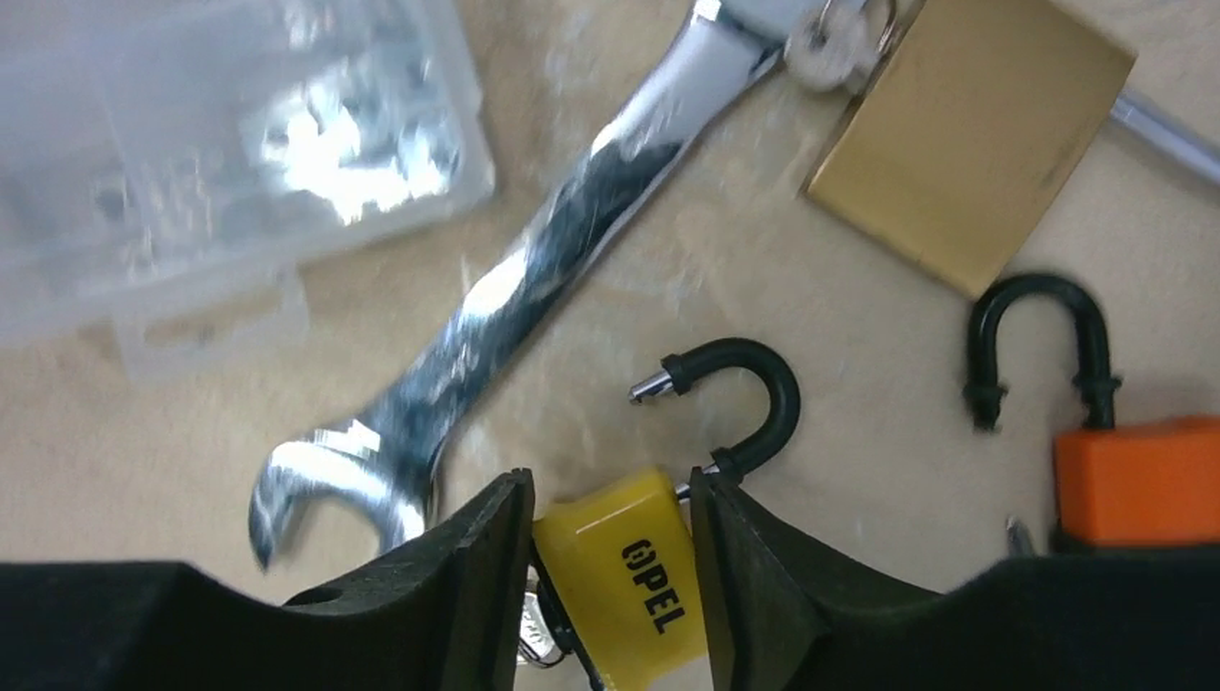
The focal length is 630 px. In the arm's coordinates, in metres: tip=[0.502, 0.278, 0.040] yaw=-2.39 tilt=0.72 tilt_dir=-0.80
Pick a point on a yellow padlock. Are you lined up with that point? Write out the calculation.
Yellow padlock: pixel (626, 569)
Going straight down, the gripper lands at: (611, 506)
Offset right in the picture ≈ 0.004 m
Offset up in the picture ≈ -0.012 m
Picture right, in the arm's axes = (cos(yaw), sin(yaw)) = (cos(-2.39), sin(-2.39)) = (-0.731, -0.683)
Picture up, in the arm's axes = (-sin(yaw), cos(yaw)) = (0.683, -0.731)
Move = offset right × picture right + offset up × picture up = 0.004 × (-0.731, -0.683) + (-0.012) × (0.683, -0.731) = (-0.011, 0.006) m
Goal = tip + move = (0.502, 0.278) + (-0.011, 0.006) = (0.491, 0.284) m
Distance to move = √((-0.011)² + 0.006²) = 0.013 m
Lined up (within 0.02 m)? 0.013 < 0.02, so yes
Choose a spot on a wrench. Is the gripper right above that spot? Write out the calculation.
Wrench: pixel (533, 303)
Going straight down, the gripper lands at: (611, 506)
Offset right in the picture ≈ -0.020 m
Offset up in the picture ≈ 0.049 m
Picture right, in the arm's axes = (cos(yaw), sin(yaw)) = (cos(-2.39), sin(-2.39)) = (-0.731, -0.683)
Picture up, in the arm's axes = (-sin(yaw), cos(yaw)) = (0.683, -0.731)
Move = offset right × picture right + offset up × picture up = -0.020 × (-0.731, -0.683) + 0.049 × (0.683, -0.731) = (0.048, -0.022) m
Goal = tip + move = (0.502, 0.278) + (0.048, -0.022) = (0.550, 0.256) m
Distance to move = √(0.048² + (-0.022)²) = 0.053 m
Lined up (within 0.02 m)? 0.053 ≥ 0.02, so no
